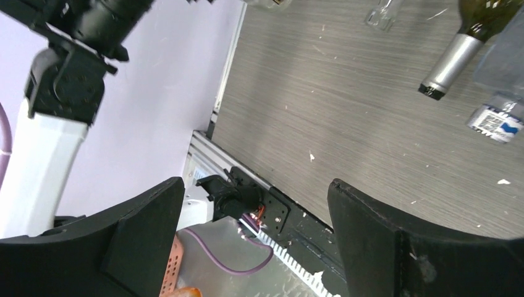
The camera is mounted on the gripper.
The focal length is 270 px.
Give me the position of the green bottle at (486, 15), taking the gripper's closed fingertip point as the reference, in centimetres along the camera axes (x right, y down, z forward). (23.0, -15.4, 11.4)
